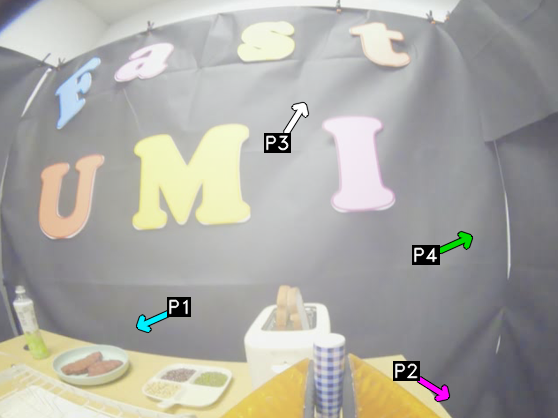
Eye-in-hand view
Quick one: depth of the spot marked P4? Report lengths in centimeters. 63.8
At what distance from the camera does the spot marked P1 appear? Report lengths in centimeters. 68.6
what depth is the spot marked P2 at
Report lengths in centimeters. 56.1
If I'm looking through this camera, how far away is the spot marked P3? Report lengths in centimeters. 77.0
